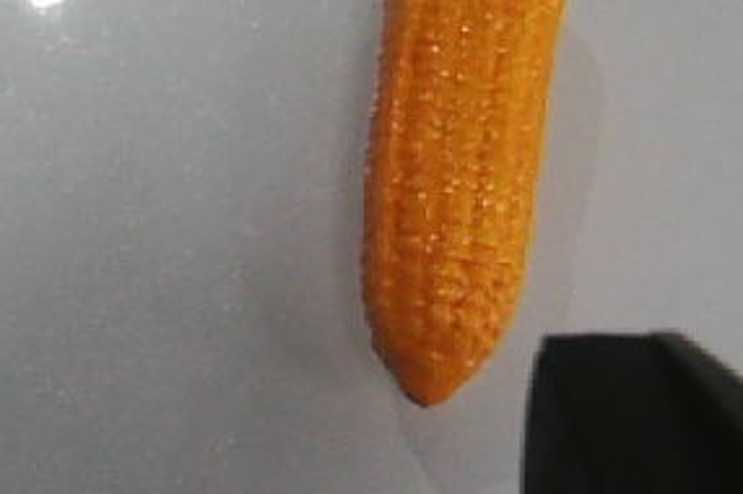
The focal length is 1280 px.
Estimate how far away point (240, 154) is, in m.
0.347
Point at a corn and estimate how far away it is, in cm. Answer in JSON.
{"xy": [463, 131], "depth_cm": 30.3}
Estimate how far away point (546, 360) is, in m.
0.109
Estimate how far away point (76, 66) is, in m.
0.362
